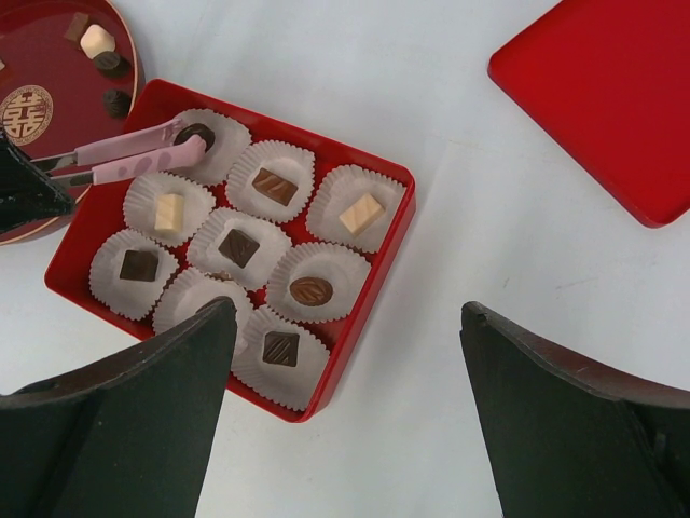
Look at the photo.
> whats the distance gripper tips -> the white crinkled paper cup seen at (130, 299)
Measured from the fingertips, the white crinkled paper cup seen at (130, 299) is 11.5 in away.
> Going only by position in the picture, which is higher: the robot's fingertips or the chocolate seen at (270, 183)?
The chocolate seen at (270, 183) is higher in the picture.
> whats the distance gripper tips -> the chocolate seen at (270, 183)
Measured from the fingertips, the chocolate seen at (270, 183) is 9.7 in away.
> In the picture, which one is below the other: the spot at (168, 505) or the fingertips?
In the picture, the spot at (168, 505) is below the fingertips.
